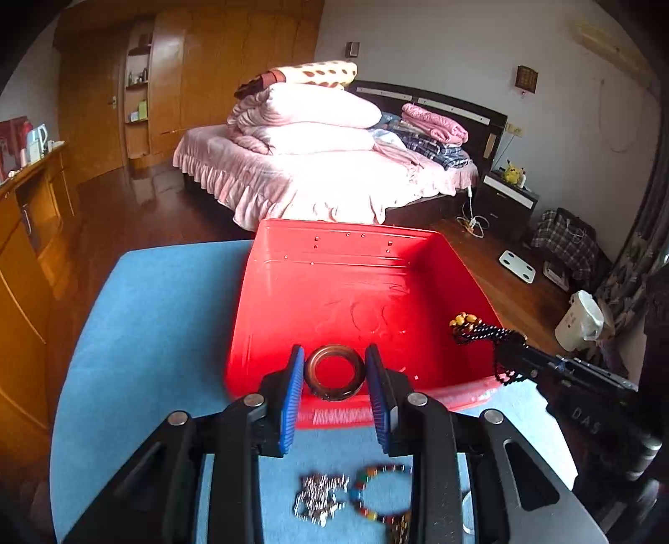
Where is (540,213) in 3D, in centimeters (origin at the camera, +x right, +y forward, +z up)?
(185.4, 170.2, 64.9)

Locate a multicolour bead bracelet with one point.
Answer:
(379, 494)

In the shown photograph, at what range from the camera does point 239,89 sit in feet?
3.03

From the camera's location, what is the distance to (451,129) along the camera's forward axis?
1.29 metres

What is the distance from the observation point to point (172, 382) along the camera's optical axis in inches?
7.81

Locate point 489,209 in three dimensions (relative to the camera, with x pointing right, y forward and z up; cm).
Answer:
(125.8, 174.7, 61.0)

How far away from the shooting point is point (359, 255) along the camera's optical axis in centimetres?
35.8

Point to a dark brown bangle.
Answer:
[335,371]

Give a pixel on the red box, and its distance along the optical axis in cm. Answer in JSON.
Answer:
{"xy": [343, 268], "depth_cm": 36.0}

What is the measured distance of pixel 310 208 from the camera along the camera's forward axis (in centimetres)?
89.7

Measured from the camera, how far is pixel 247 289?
0.711ft

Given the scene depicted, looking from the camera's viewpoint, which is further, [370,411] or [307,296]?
[307,296]

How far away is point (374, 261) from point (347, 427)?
0.23m

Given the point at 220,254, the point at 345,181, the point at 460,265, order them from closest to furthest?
1. the point at 460,265
2. the point at 220,254
3. the point at 345,181

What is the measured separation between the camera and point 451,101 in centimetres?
180.4

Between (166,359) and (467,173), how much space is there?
214.1cm

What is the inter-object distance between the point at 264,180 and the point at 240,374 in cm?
86.9

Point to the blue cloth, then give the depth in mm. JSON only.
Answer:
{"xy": [159, 318], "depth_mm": 248}

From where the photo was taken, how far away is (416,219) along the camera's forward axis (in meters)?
1.50

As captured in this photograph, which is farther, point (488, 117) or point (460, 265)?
point (488, 117)

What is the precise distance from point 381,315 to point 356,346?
0.189 feet
